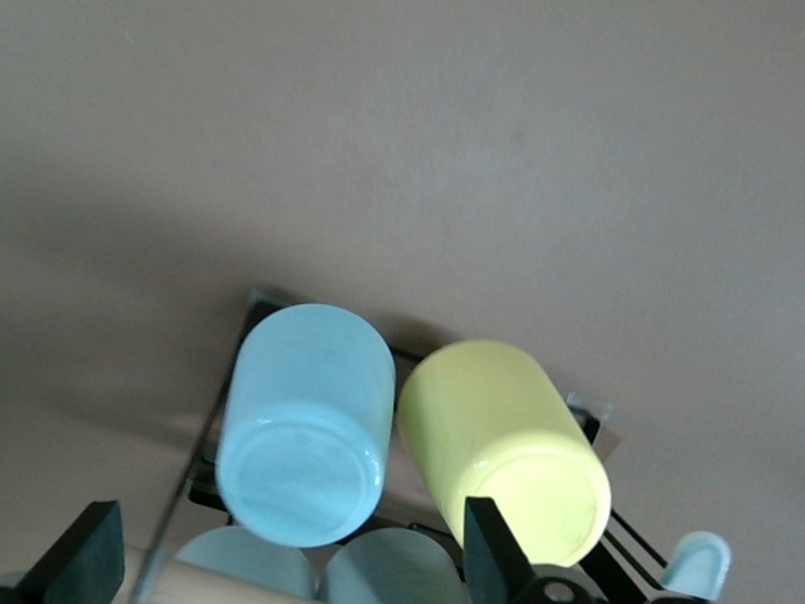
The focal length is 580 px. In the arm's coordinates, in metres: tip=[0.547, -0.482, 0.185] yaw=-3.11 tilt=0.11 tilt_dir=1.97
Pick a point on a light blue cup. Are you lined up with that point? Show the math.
Light blue cup: at (304, 440)
Spot straight below the gripper: (298, 458)
Gap right in the image ≈ 0.002 m
Gap up in the image ≈ 0.006 m
Image right, in the arm's axes = (cos(yaw), sin(yaw)) = (cos(-3.11), sin(-3.11)) = (-1.000, -0.032)
Image up, in the arm's axes = (-sin(yaw), cos(yaw)) = (0.032, -1.000)
Move = gap right · image right + gap up · image up = 0.002 · (-1.000, -0.032) + 0.006 · (0.032, -1.000) = (-0.002, -0.006) m
Target = tip + move = (0.547, -0.482) + (-0.002, -0.006) = (0.545, -0.488) m
Distance to move = √((-0.002)² + (-0.006)²) = 0.006 m
Lined up (within 0.02 m)? 0.006 < 0.02, so yes
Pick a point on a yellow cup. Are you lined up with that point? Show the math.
Yellow cup: at (509, 440)
Spot straight below the gripper: (298, 458)
Gap right in the image ≈ 0.072 m
Gap up in the image ≈ 0.003 m
Image right, in the arm's axes = (cos(yaw), sin(yaw)) = (cos(-3.11), sin(-3.11)) = (-1.000, -0.032)
Image up, in the arm's axes = (-sin(yaw), cos(yaw)) = (0.032, -1.000)
Move = gap right · image right + gap up · image up = 0.072 · (-1.000, -0.032) + 0.003 · (0.032, -1.000) = (-0.072, -0.005) m
Target = tip + move = (0.547, -0.482) + (-0.072, -0.005) = (0.475, -0.487) m
Distance to move = √((-0.072)² + (-0.005)²) = 0.072 m
Lined up (within 0.02 m)? 0.072 ≥ 0.02, so no
